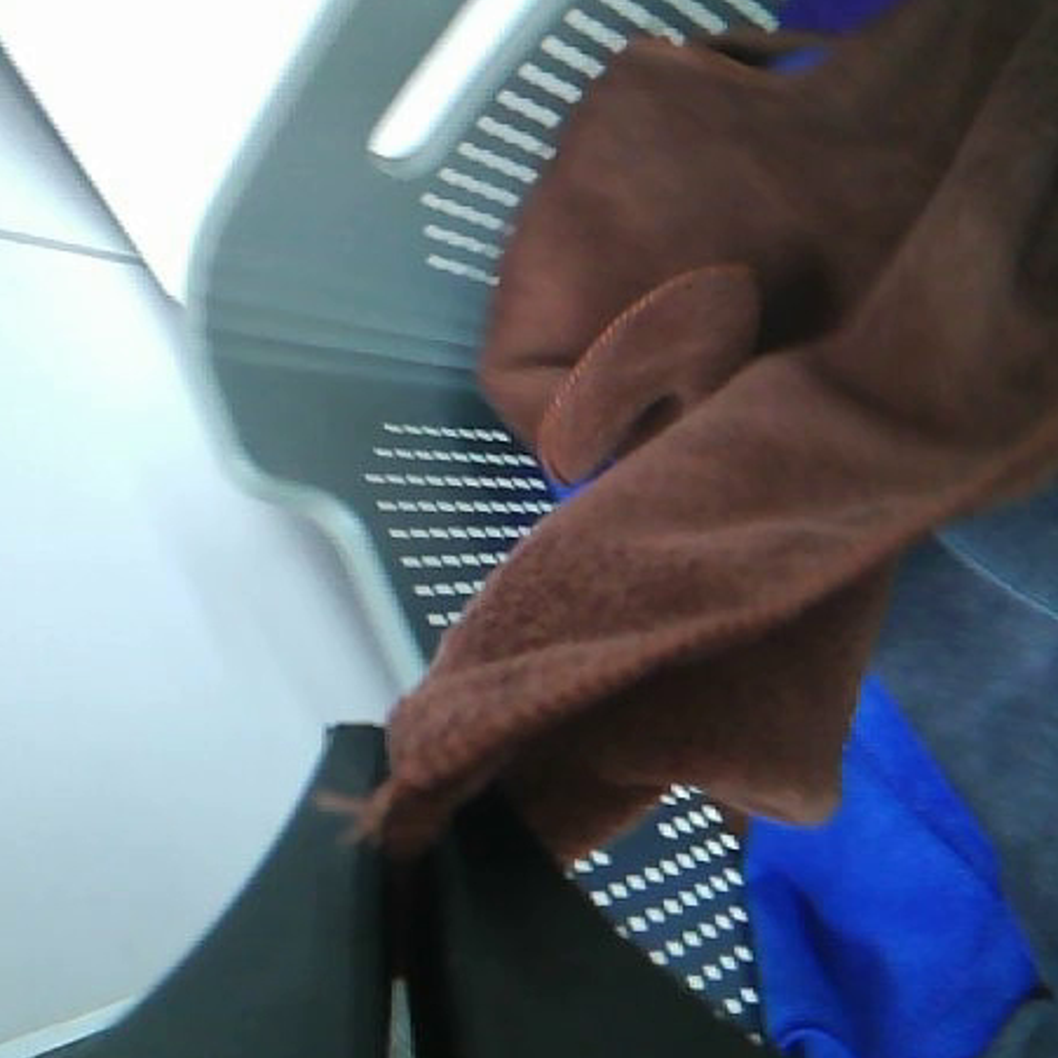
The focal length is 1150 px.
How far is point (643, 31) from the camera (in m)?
0.361
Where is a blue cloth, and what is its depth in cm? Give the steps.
Pixel: (885, 909)
Edges: (760, 980), (979, 829)
Apparent size = √((979 − 760)² + (980 − 829)²) = 266 px
Real size ≈ 7.8 cm
Depth = focal length × real size ÷ apparent size = 1150 × 7.8 ÷ 266 = 33.7 cm
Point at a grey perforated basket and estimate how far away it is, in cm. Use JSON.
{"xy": [324, 294], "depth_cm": 39.1}
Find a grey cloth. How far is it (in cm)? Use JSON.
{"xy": [1026, 650], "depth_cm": 32.9}
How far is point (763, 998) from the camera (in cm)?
34.8
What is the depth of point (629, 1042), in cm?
6.5
